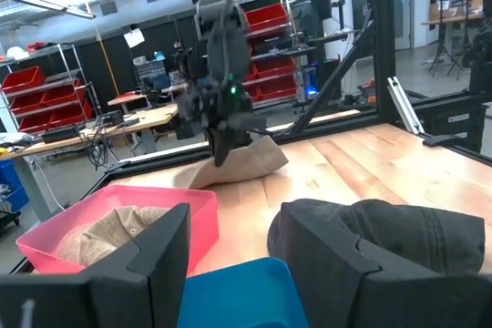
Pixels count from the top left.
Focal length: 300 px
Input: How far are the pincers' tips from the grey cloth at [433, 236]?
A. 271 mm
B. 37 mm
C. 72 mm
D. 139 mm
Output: A.
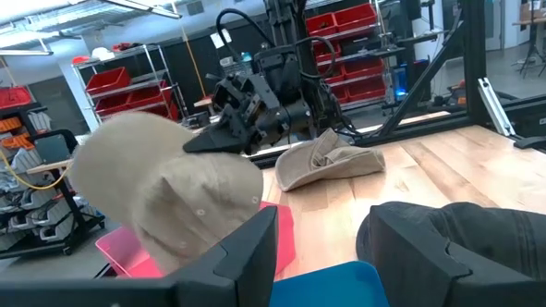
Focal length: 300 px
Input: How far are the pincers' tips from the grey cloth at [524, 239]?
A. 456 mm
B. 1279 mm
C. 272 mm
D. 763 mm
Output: C.
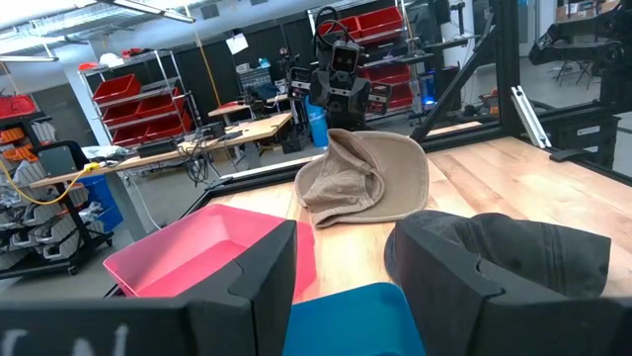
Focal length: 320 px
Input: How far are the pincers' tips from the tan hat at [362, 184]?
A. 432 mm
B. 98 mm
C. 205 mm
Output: A.
